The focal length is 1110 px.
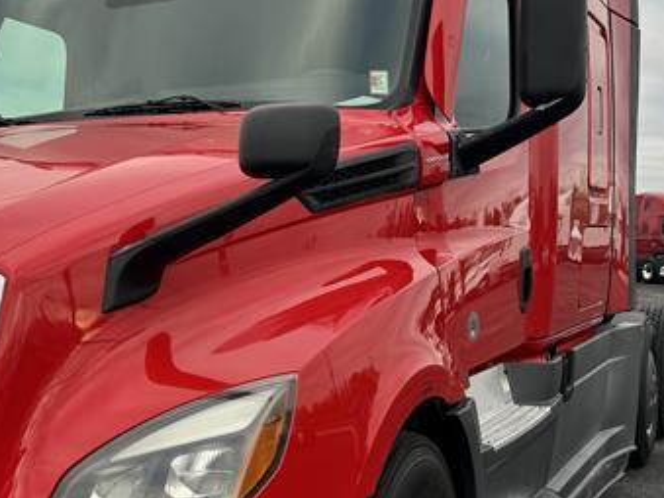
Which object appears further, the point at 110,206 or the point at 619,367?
the point at 619,367

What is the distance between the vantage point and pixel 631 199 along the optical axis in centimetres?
722

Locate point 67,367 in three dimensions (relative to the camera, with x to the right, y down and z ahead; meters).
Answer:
(-0.58, 0.26, 2.37)

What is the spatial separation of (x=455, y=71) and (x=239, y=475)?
1903mm

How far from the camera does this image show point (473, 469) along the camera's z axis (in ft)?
11.0

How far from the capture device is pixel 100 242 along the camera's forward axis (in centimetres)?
250

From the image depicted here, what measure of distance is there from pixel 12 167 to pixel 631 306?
17.1 ft

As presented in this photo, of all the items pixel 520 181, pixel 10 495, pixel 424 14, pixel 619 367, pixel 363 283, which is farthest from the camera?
pixel 619 367

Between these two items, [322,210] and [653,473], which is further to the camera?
[653,473]

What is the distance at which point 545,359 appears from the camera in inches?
190

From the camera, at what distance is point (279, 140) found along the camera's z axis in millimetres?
2468

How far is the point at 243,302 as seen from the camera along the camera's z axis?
104 inches

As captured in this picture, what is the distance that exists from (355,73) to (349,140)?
1.36ft

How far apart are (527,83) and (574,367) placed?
2191 mm

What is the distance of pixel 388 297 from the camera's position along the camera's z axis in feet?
9.62

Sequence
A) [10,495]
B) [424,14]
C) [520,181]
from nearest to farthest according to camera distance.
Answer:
[10,495] → [424,14] → [520,181]

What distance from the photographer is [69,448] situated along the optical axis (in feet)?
7.45

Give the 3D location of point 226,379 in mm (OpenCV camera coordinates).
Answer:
(-230, 283, 2396)

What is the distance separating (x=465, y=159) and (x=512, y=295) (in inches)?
28.2

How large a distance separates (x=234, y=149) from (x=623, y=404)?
4.38 metres

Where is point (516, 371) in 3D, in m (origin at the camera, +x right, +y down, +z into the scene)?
(0.70, 0.48, 4.39)

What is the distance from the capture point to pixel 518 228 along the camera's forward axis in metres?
4.34

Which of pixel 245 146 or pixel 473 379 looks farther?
pixel 473 379
